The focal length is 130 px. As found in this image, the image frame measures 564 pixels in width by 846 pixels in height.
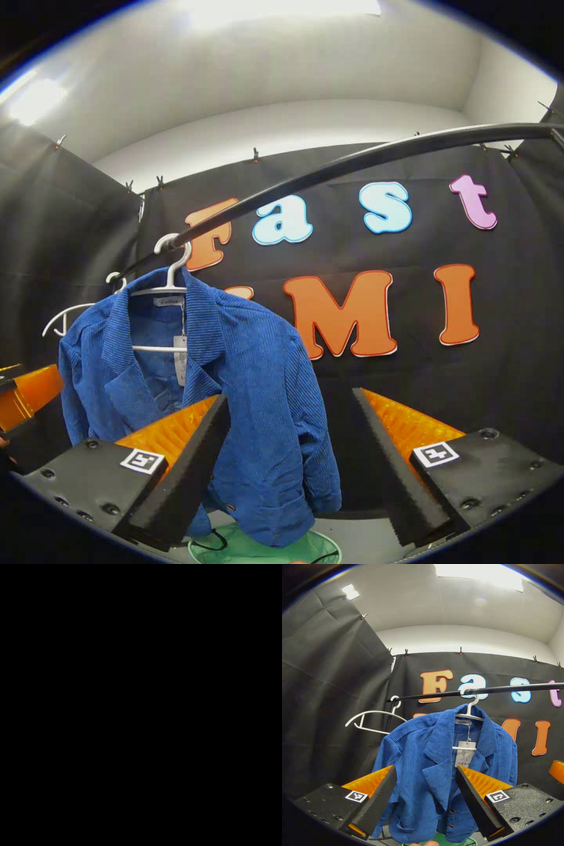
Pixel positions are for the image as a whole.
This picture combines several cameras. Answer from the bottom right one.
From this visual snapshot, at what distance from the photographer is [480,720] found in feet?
1.047

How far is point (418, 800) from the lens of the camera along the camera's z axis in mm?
226

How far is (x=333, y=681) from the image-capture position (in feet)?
1.939

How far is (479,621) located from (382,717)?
2.485m

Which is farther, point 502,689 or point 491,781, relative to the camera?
point 502,689

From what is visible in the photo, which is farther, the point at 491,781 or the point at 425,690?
the point at 425,690

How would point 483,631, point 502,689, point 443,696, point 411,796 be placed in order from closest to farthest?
point 411,796
point 502,689
point 443,696
point 483,631

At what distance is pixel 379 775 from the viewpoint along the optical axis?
0.115 meters

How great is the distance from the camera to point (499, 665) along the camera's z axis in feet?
2.987

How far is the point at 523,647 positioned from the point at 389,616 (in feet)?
8.577

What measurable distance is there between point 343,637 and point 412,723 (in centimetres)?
79.8

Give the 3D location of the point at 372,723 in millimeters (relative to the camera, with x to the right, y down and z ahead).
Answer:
(-407, 167, 953)

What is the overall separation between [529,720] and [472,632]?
82.75 inches

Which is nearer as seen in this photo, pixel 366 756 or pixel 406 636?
pixel 366 756

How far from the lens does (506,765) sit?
249mm

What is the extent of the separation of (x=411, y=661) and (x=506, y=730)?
111.0 centimetres

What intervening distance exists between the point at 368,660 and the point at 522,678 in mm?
1300

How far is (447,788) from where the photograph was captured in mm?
246

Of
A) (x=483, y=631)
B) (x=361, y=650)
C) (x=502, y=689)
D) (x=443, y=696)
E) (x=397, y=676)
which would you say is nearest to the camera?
(x=502, y=689)

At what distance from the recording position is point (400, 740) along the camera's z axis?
28.9 centimetres

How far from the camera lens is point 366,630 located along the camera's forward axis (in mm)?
780

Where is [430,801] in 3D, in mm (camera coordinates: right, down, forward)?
(16, 270, 222)

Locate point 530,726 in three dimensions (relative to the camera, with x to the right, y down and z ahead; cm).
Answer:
(77.5, 17.4, 64.5)
